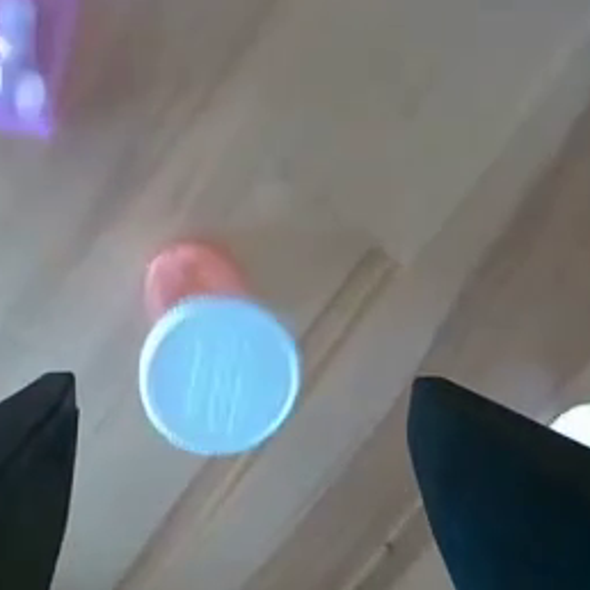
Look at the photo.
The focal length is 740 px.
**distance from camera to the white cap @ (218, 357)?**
11 cm

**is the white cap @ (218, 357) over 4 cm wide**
No

